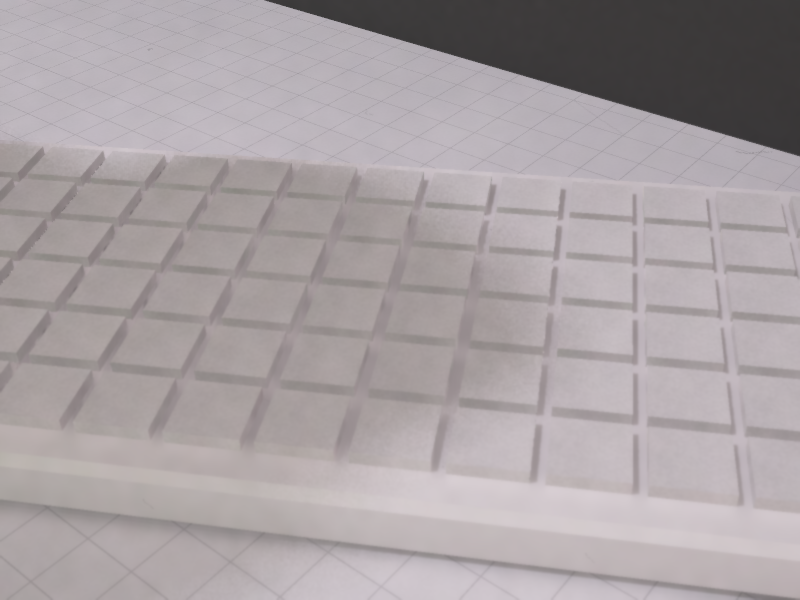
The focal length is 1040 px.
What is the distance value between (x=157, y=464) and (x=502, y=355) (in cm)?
7.5

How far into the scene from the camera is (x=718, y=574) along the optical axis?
0.189 metres

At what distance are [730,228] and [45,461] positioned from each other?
17.3cm

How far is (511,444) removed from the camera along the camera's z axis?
20.2 cm

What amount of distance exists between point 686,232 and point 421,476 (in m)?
0.105

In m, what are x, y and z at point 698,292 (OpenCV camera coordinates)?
(0.069, -0.002, 0.240)

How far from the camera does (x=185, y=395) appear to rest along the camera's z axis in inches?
8.48

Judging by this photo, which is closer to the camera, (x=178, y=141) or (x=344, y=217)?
(x=344, y=217)

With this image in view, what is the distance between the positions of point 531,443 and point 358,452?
0.110 ft

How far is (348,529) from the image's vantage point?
0.655ft

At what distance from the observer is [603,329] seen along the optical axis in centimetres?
23.0

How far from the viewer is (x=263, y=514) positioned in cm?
20.2

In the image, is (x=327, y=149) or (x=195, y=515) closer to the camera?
(x=195, y=515)

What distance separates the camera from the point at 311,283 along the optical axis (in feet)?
0.825

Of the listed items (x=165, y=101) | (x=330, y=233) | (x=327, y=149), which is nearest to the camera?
(x=330, y=233)

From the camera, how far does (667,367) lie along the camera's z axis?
0.219 m

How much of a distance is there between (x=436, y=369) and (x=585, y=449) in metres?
0.037

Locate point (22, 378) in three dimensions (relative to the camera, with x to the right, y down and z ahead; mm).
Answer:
(-80, 17, 221)

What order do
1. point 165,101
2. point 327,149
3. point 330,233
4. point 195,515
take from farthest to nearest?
point 165,101, point 327,149, point 330,233, point 195,515

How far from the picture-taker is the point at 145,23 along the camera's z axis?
1.411ft

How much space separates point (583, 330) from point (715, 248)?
5.3cm

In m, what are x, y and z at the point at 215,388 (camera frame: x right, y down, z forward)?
(-0.039, 0.018, 0.217)

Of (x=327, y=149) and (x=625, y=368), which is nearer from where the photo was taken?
(x=625, y=368)
